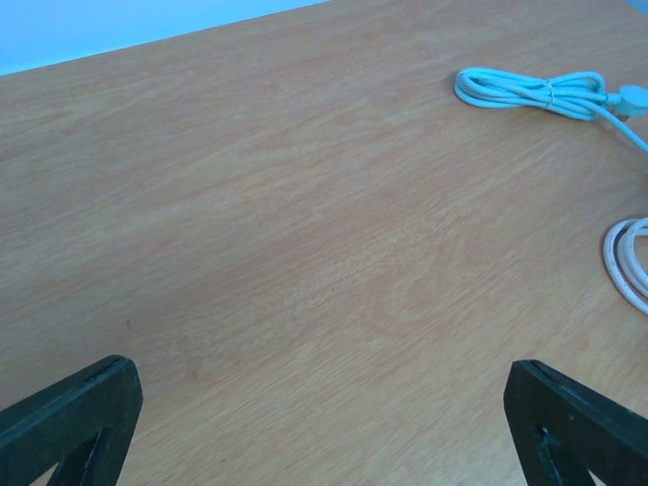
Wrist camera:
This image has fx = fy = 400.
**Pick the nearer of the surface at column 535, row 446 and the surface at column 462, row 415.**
surface at column 535, row 446

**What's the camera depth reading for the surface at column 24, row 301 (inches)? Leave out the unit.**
10.3

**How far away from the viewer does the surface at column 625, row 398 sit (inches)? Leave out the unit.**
11.5

